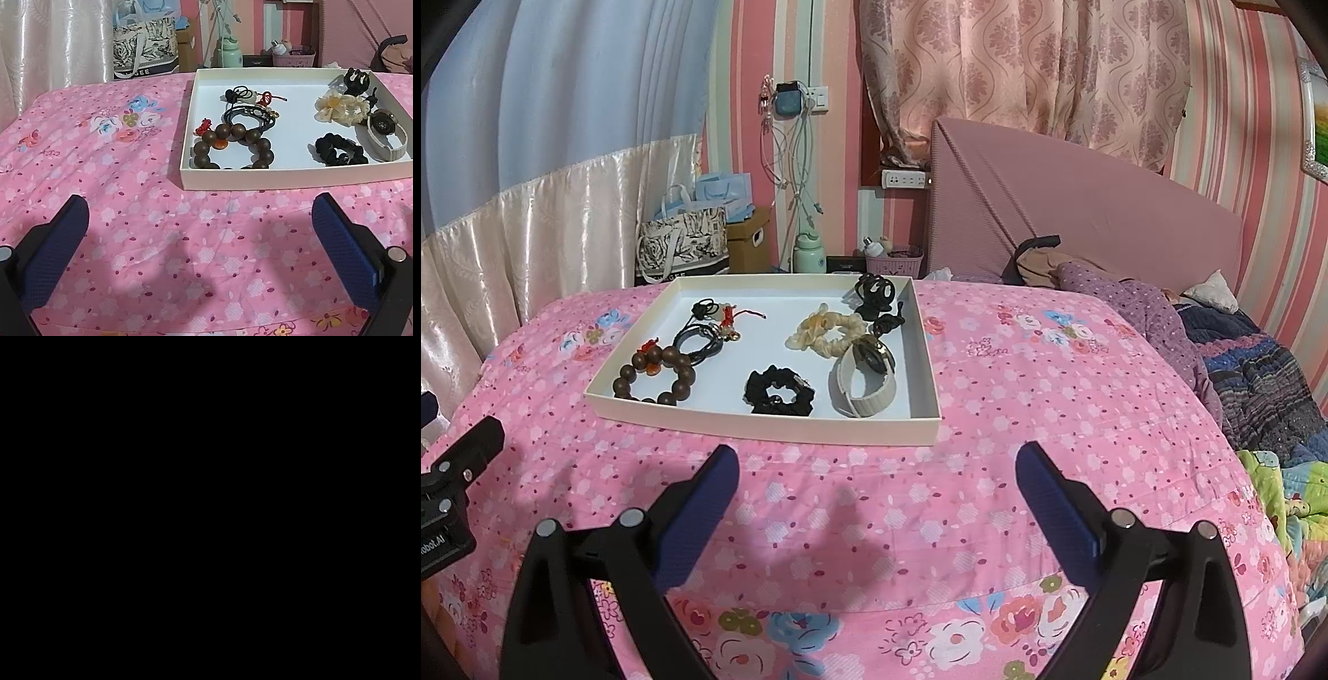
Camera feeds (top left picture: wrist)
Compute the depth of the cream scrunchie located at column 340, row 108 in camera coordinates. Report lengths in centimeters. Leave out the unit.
36.2
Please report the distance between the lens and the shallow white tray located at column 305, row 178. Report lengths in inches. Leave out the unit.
11.1
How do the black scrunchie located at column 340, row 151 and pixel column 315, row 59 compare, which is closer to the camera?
black scrunchie located at column 340, row 151
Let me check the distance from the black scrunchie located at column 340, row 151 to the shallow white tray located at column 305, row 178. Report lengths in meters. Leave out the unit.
0.087
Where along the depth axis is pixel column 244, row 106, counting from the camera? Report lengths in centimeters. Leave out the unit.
41.7
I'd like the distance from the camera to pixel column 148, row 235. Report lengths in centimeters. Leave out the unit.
26.1
